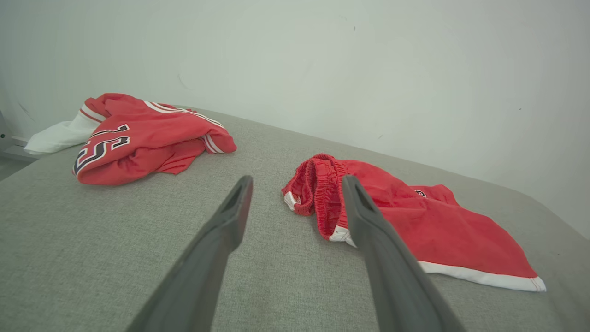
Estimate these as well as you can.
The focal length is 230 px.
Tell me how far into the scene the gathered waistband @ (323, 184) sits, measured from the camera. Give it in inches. That's 9.7 inches.
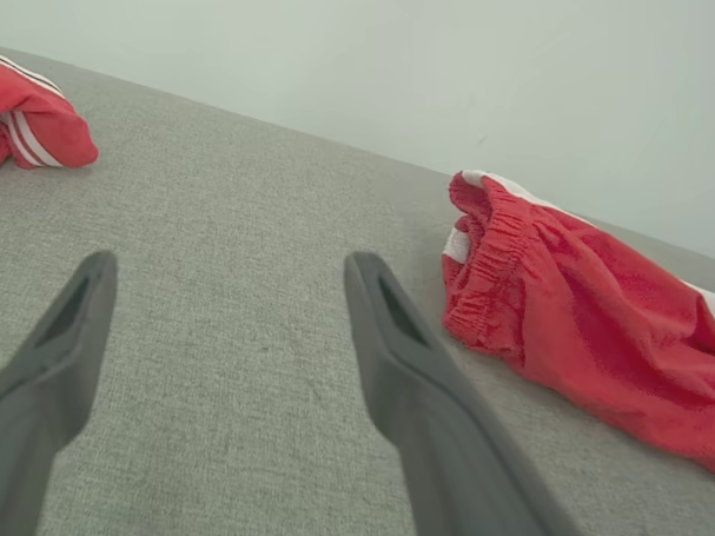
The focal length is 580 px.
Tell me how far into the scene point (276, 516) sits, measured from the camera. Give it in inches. That's 7.6 inches.
